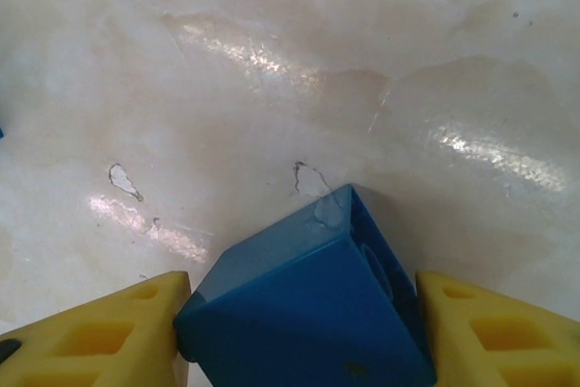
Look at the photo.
the blue lego at (313, 314) less than 0.04 m from the end effector fingertips
A) No
B) Yes
Answer: B
